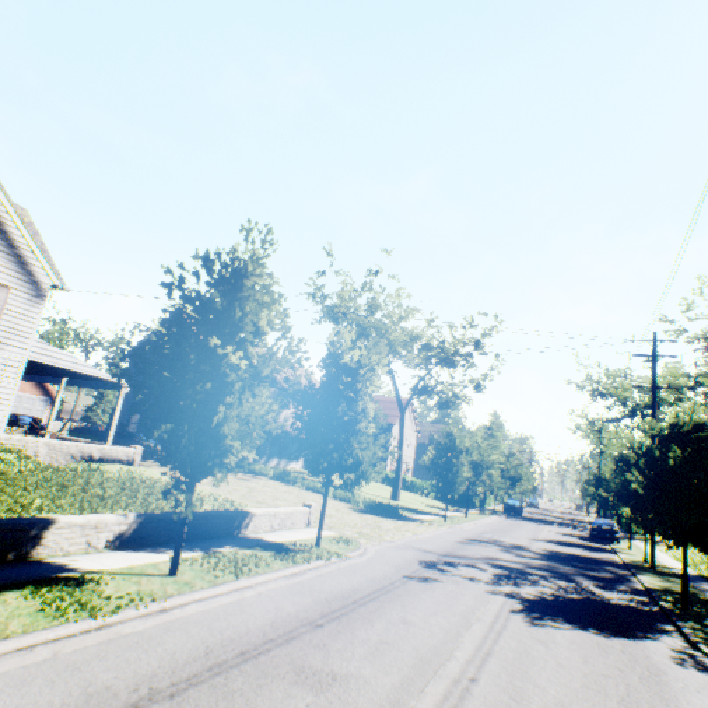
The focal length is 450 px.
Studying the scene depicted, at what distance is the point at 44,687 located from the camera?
4.86m

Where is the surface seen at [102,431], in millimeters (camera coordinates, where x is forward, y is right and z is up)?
(37374, -20928, -6564)

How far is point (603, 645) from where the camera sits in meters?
9.12

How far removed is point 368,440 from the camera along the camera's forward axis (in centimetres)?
1455

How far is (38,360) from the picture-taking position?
19.2 m

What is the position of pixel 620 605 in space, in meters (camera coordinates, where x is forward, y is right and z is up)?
(13.22, 7.99, -7.55)

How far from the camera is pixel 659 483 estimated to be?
13.9m

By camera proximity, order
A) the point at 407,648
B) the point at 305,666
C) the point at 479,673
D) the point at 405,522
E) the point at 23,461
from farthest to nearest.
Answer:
the point at 405,522 > the point at 23,461 > the point at 407,648 > the point at 479,673 > the point at 305,666

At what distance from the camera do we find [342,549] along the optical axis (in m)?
14.5

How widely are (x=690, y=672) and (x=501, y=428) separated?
2652 inches

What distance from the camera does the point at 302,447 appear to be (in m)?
13.3

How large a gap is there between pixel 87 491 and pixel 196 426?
10588 millimetres

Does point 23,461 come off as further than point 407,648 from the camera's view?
Yes

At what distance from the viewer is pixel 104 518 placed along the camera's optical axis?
33.6ft

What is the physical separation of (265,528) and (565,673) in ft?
35.0

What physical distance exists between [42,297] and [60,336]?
53.7 meters

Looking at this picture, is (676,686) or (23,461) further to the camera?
(23,461)

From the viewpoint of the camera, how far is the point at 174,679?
5.42 meters

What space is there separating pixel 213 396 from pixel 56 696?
5.37 m

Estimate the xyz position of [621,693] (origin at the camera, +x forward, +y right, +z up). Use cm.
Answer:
(694, 423, -537)

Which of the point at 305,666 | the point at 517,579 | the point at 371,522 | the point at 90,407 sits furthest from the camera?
the point at 90,407

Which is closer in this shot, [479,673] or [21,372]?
[479,673]

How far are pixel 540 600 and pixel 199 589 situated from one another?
9.19 metres
